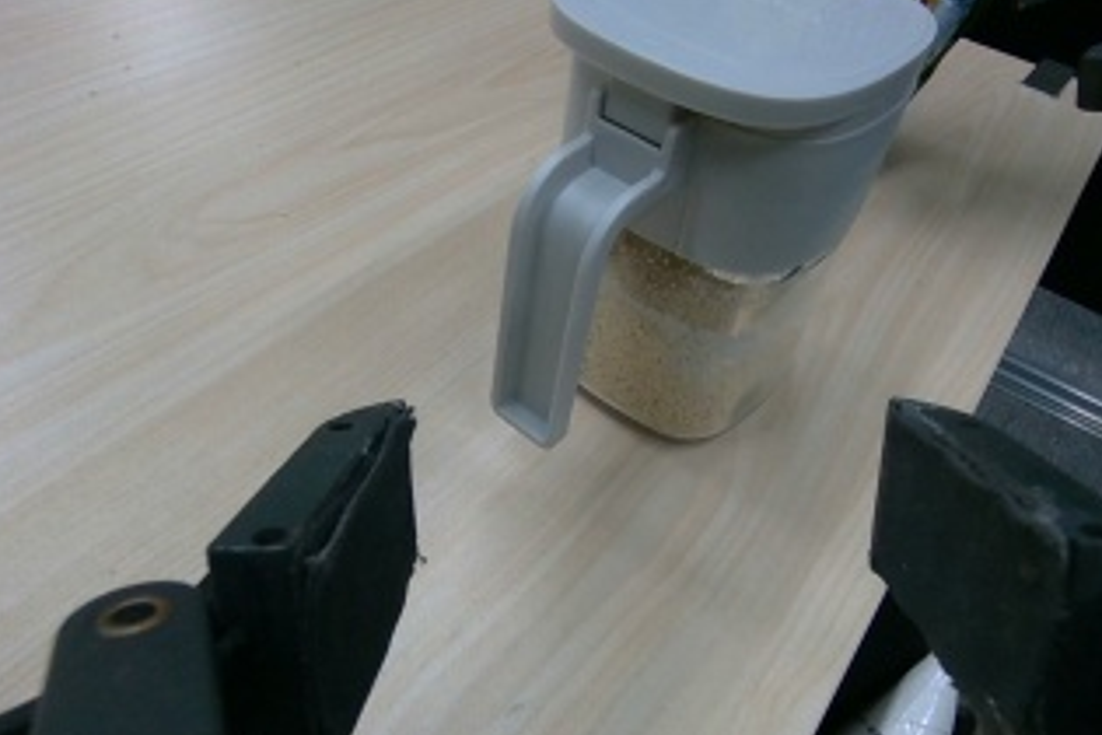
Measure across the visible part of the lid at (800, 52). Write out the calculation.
Real size ≈ 7.5 cm
Opposite edges: (578, 52), (925, 52)
Apparent size = 925 - 578 = 347 px
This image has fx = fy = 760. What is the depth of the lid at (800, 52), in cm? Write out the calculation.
Distance from the camera = focal length × real size / apparent size = 760 × 7.5 / 347 = 16.4 cm
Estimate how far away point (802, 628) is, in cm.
19.5
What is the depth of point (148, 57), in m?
0.343
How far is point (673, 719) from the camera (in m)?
0.176
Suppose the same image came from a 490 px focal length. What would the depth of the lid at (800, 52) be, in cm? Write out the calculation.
Distance from the camera = focal length × real size / apparent size = 490 × 7.5 / 347 = 10.6 cm
